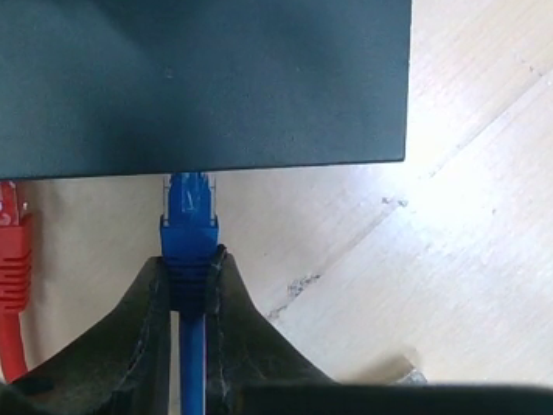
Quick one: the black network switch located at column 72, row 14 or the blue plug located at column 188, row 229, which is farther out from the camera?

the blue plug

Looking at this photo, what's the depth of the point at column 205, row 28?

roughly 11.9 cm

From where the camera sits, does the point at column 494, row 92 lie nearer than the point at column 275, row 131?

nope

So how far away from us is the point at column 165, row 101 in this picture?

roughly 12.2 cm

